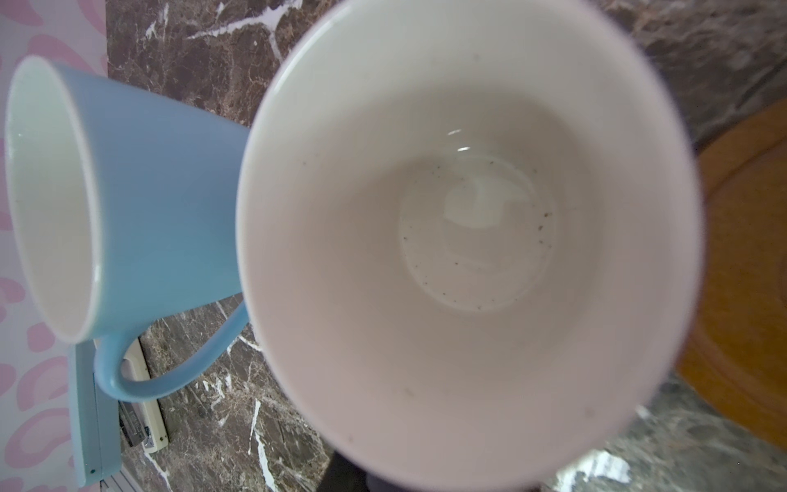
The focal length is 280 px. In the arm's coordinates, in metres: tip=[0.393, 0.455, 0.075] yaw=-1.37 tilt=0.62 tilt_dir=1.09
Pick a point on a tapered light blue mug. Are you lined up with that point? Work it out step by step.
Tapered light blue mug: pixel (124, 162)
Going straight down, the gripper lands at: (443, 337)
Gap right in the picture ≈ -0.056 m
Gap up in the picture ≈ 0.074 m
Picture right, in the arm's axes = (cos(yaw), sin(yaw)) = (cos(-1.37), sin(-1.37)) = (0.199, -0.980)
Picture up, in the arm's axes = (-sin(yaw), cos(yaw)) = (0.980, 0.199)
Move = gap right × picture right + gap up × picture up = -0.056 × (0.199, -0.980) + 0.074 × (0.980, 0.199) = (0.061, 0.070) m
Goal = tip + move = (0.393, 0.455) + (0.061, 0.070) = (0.454, 0.525) m
Distance to move = √(0.061² + 0.070²) = 0.093 m
Lined up (within 0.02 m)? 0.093 ≥ 0.02, so no
